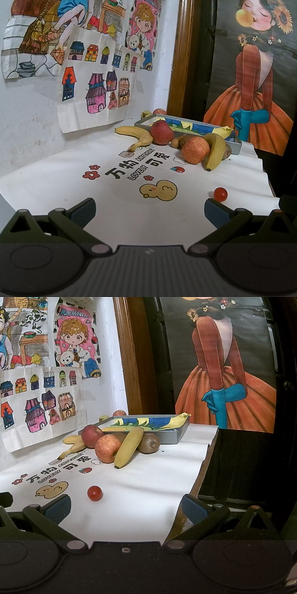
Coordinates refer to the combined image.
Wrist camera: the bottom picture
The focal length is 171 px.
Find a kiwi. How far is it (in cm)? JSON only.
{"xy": [149, 443], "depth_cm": 40.8}
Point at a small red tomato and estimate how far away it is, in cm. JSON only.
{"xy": [95, 493], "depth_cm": 26.6}
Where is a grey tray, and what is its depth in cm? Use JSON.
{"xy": [179, 434], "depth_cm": 45.1}
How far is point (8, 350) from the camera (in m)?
0.365
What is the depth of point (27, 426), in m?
0.483
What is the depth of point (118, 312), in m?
0.633
